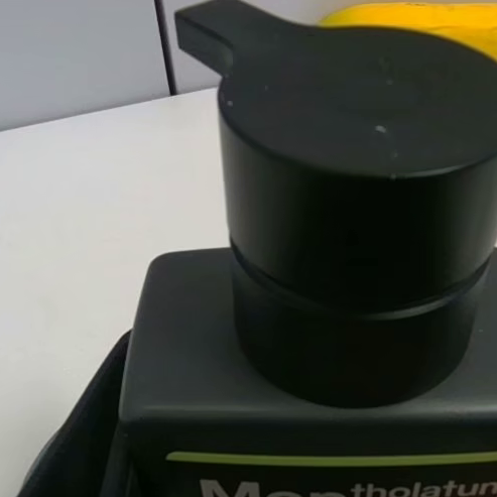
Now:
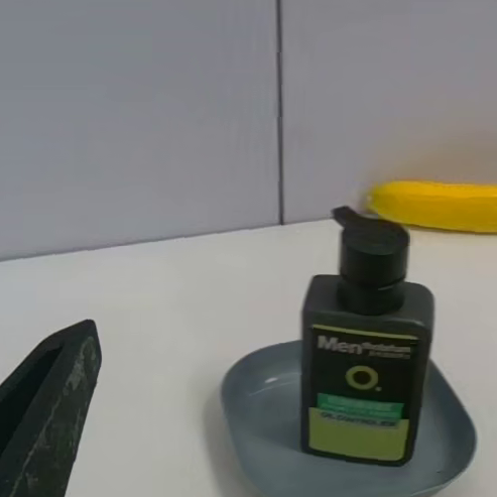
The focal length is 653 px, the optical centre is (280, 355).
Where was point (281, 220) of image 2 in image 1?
[172, 86]
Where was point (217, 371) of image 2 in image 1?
[46, 423]
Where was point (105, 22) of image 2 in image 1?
out of view
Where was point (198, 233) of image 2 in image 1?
[29, 121]
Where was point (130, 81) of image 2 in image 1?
out of view
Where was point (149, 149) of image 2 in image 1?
out of view
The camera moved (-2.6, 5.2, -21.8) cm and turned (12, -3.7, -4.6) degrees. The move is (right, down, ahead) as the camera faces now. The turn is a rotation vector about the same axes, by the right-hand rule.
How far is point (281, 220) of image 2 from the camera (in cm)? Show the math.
Match in image 1: (172, 86)
Lens distortion: small
Without the rotation = (172, 86) rotated by (-12, 3.7, 4.6) degrees = (235, 231)
Shift in x = 235 − 281 = -46 px
Pixels from centre = 235 − 280 = -45 px
Depth = (focal length × move right − pixels from centre × move ahead) ÷ shift = (653 × (-2.6) − (-45) × (-21.8)) ÷ (-46) = (-1697.8 − 981) ÷ (-46) = -2678.8 ÷ (-46) = 58.2 cm
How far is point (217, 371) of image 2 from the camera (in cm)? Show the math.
Match in image 1: (46, 423)
Lens distortion: small
Without the rotation = (46, 423) rotated by (-12, 3.7, 4.6) degrees = (74, 545)
Shift in y = 545 − 371 = 174 px
Pixels from centre = 545 − 355 = 190 px
Depth = (focal length × move down − pixels from centre × move ahead) ÷ shift = (653 × 5.2 − 190 × (-21.8)) ÷ 174 = (3395.6 − (-4142)) ÷ 174 = 7537.6 ÷ 174 = 43.3 cm
